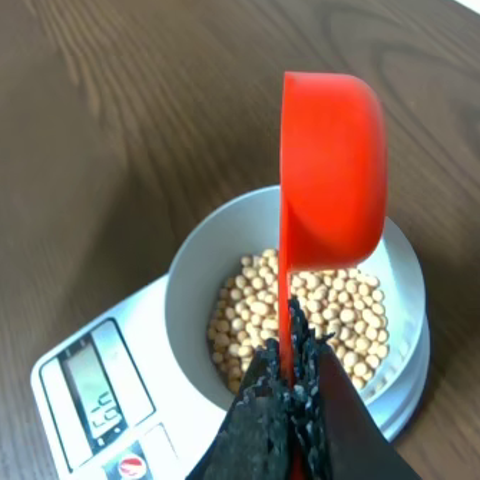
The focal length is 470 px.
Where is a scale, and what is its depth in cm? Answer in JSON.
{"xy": [131, 420], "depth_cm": 25.2}
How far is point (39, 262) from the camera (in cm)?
34.0
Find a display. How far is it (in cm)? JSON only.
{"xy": [89, 378], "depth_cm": 26.9}
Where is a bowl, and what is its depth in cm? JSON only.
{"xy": [238, 231], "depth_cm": 25.0}
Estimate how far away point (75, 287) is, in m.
0.33
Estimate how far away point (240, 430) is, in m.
0.07
